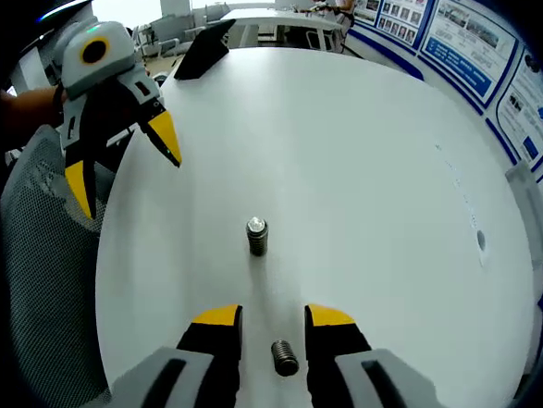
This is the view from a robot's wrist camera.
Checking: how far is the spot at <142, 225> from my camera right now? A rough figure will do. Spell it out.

Nineteen centimetres.

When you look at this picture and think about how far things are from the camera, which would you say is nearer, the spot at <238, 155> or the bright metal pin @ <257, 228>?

The bright metal pin @ <257, 228>.

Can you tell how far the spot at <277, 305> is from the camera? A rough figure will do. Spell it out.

Fifteen centimetres.

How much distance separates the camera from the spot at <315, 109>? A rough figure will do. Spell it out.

Twenty-nine centimetres.

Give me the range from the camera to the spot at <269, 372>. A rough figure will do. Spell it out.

Twelve centimetres.

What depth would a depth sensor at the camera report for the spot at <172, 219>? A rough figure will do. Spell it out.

Nineteen centimetres.

